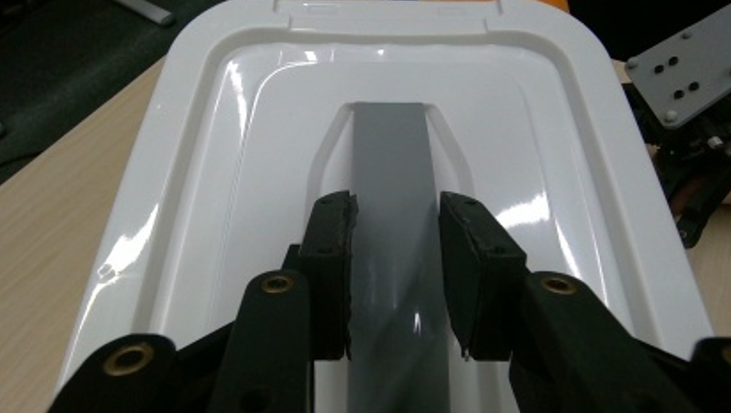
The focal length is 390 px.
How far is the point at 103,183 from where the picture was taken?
1.191 feet

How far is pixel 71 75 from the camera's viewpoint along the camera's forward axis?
148.9 cm

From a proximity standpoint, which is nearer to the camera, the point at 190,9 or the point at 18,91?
the point at 18,91

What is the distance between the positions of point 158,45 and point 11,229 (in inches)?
58.82

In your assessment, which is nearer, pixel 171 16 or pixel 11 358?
pixel 11 358

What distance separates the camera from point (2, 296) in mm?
308

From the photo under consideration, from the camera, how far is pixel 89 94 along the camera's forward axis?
142.3 centimetres

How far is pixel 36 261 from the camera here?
0.323 meters

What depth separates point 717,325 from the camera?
266 millimetres

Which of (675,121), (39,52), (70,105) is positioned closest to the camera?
(675,121)

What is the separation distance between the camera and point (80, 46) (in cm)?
159.1

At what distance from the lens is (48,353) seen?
281 millimetres

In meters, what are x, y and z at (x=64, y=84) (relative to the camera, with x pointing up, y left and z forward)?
(0.472, 1.158, 1.466)

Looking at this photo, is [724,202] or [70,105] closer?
[724,202]

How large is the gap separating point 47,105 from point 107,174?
143.2 centimetres

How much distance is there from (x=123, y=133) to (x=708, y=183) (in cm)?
49.6

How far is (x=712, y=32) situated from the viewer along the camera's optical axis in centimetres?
21.2

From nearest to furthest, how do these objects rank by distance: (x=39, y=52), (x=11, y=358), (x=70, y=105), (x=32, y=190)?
(x=11, y=358) < (x=32, y=190) < (x=70, y=105) < (x=39, y=52)

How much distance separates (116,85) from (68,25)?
558 millimetres

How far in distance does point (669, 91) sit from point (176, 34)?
1.803 metres

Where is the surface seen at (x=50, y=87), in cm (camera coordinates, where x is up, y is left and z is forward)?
(45.6, 120.7, 145.8)

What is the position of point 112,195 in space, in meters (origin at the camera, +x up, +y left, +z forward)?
(0.010, 0.235, 0.355)

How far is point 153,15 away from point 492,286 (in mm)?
2000
